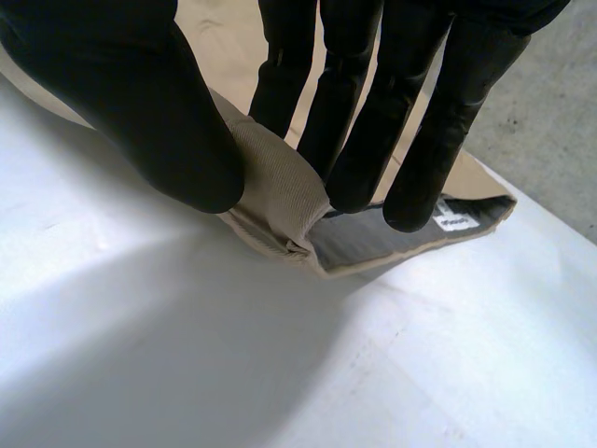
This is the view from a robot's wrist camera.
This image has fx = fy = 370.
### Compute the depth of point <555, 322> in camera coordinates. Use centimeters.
Point <555, 322> sits about 27.6cm away.

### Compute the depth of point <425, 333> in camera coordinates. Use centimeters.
Point <425, 333> sits about 19.6cm away.

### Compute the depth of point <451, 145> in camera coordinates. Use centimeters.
Point <451, 145> sits about 11.4cm away.

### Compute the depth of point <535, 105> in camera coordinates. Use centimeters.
Point <535, 105> sits about 55.7cm away.

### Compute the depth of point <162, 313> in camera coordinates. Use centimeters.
Point <162, 313> sits about 13.4cm away.

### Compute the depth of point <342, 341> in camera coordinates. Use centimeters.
Point <342, 341> sits about 16.5cm away.

